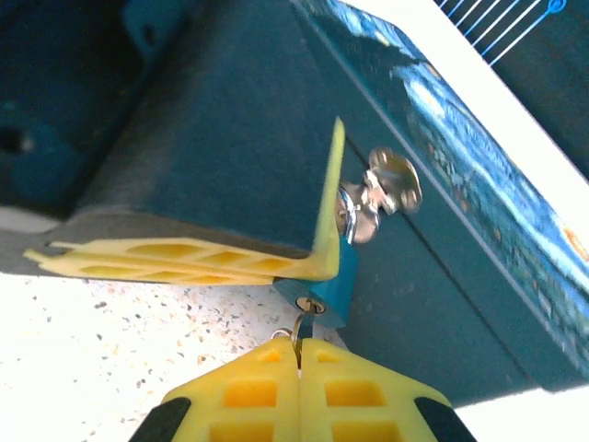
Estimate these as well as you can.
Query: Depth to point (318, 190), please. Roughly is fine.
Result: 7 centimeters
Query: Which is the far one, point (123, 335) or point (415, 33)?
Result: point (415, 33)
Query: Report the depth value at the thin key at (302, 324). Roughly is fine.
Result: 10 centimeters
Query: the depth at the keyhole at (311, 305)? Roughly is fine.
Result: 10 centimeters
Query: How far into the scene is the padlock at (339, 276), counting from the camera? Roughly is fine.
Result: 10 centimeters
Query: how far apart the padlock at (339, 276) and point (270, 39)
Roughly is fine.
Result: 6 centimeters
Query: Guess how far point (270, 39) is from the lens. Roughly is fine.
Result: 6 centimeters
Query: How much farther away does point (494, 17) sit than point (257, 270)? Roughly is fine.
Result: 39 centimeters
